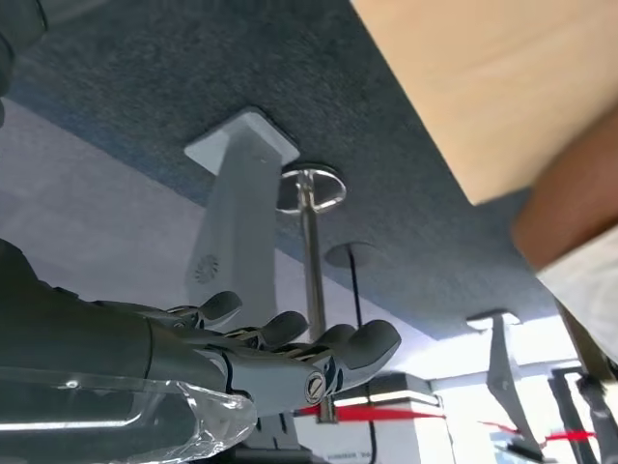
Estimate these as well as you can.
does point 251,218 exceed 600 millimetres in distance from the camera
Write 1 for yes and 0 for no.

1

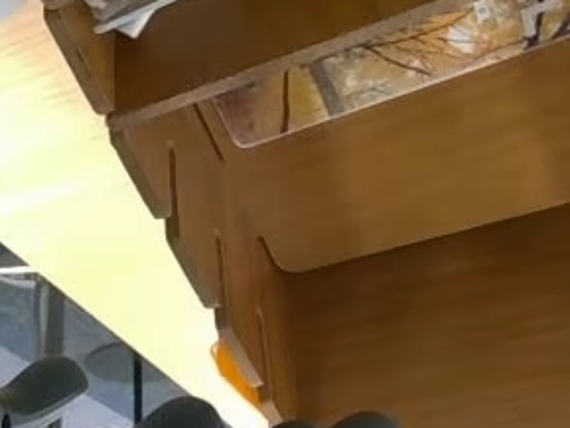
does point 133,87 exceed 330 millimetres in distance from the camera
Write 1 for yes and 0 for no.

0

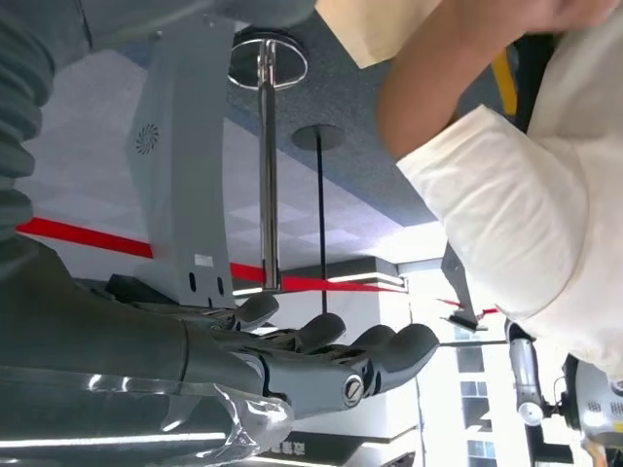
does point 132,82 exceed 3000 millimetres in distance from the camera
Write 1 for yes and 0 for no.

0

